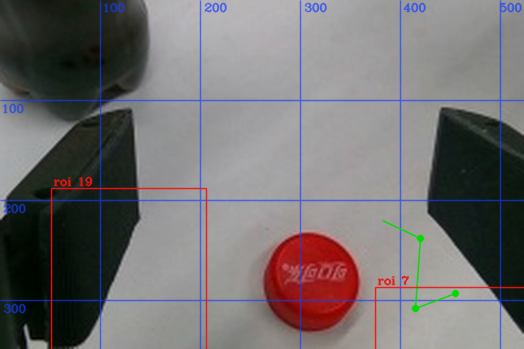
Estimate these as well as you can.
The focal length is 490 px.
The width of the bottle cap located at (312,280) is 3.1 cm.
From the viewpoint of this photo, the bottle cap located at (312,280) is 15.9 cm away.
